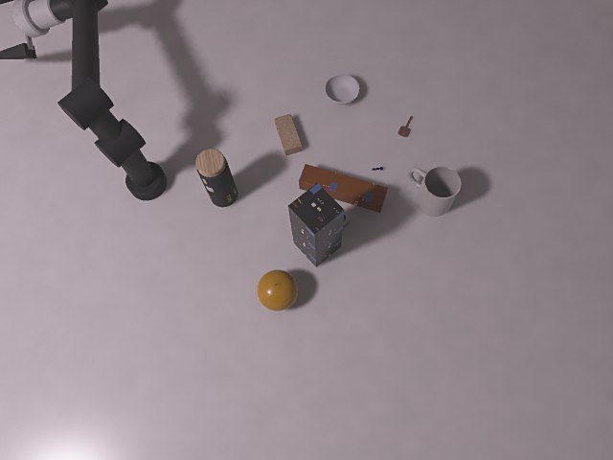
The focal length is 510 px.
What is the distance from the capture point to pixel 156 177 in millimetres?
1106

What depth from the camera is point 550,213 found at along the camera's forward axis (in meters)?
1.083

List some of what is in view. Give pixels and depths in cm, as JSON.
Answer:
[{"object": "box", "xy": [288, 134], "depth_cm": 114.9}, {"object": "bowl", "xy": [341, 89], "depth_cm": 121.3}, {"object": "mug", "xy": [438, 186], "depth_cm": 111.0}]

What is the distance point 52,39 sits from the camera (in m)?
1.303

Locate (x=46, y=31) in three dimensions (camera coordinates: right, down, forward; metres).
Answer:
(-0.585, -0.447, 1.159)

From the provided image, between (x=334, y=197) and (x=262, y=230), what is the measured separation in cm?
16.9

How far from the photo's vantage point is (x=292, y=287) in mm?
978

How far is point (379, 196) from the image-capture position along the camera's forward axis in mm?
1067

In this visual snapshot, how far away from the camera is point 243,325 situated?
101.6cm

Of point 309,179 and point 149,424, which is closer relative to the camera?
point 149,424

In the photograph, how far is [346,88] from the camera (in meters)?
1.213

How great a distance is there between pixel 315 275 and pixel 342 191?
0.184 meters

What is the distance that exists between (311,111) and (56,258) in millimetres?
644

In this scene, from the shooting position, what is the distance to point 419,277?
1041 millimetres

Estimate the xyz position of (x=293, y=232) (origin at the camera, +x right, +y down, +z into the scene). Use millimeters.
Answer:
(-25, 5, 1009)

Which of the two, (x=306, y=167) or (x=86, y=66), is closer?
(x=86, y=66)

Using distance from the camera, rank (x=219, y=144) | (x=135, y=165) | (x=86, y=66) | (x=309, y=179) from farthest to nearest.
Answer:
(x=219, y=144)
(x=309, y=179)
(x=135, y=165)
(x=86, y=66)

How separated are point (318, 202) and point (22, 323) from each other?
0.648 meters
